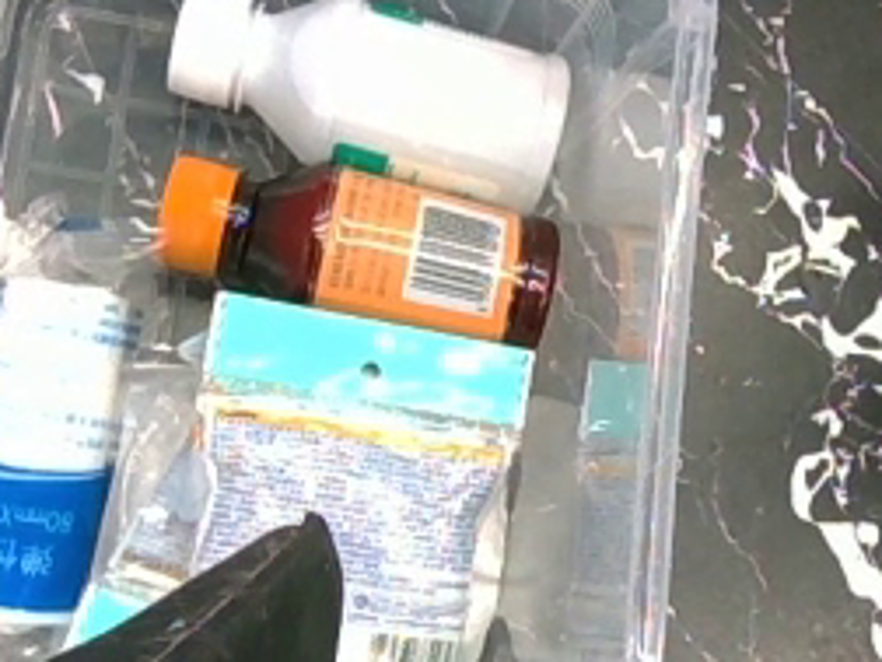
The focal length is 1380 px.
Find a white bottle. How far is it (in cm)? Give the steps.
Pixel: (453, 110)
Edges: (172, 43), (562, 131)
Span in pixels = √((562 - 172)² + (131 - 43)²) = 400 px
Real span ≈ 10.1 cm
Depth = focal length · real span / span in pixels = 1380 · 10.1 / 400 = 34.8 cm
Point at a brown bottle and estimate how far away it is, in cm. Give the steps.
Pixel: (337, 239)
Edges: (162, 203), (553, 282)
Span in pixels = √((553 - 162)² + (282 - 203)²) = 399 px
Real span ≈ 9.8 cm
Depth = focal length · real span / span in pixels = 1380 · 9.8 / 399 = 33.9 cm
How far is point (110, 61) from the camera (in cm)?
37.0
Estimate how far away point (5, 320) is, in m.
0.318
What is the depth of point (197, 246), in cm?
34.0
